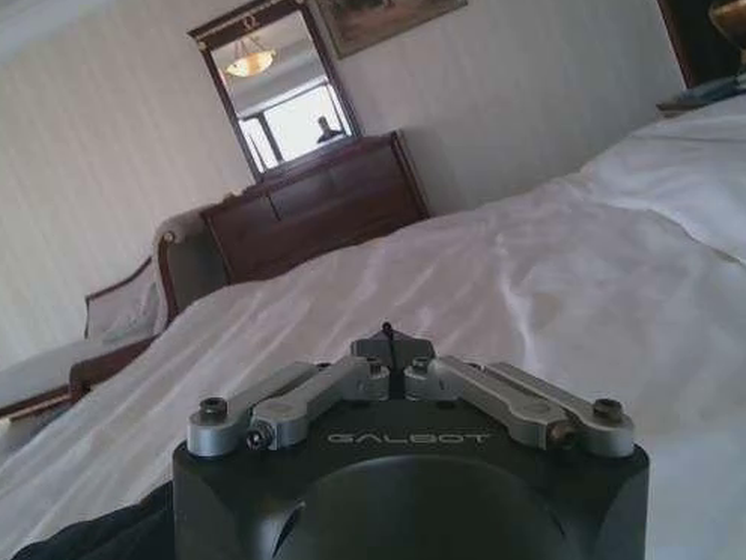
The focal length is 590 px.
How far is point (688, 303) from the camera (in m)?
0.55
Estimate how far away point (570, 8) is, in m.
3.24
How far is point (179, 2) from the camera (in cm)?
350.6
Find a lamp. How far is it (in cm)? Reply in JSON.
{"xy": [248, 62], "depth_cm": 348.6}
